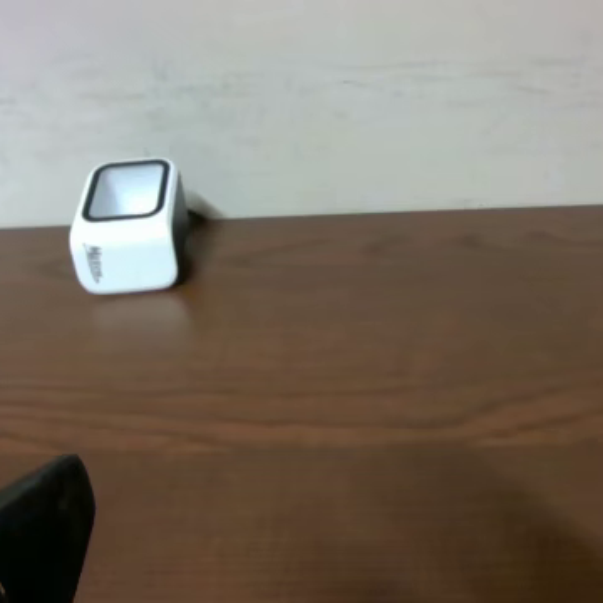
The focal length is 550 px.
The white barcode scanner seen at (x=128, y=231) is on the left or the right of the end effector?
left
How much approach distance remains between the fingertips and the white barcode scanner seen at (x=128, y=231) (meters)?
0.37 m
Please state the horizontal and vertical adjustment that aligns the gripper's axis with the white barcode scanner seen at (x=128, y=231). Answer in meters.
0.19 m to the left, then 0.07 m down
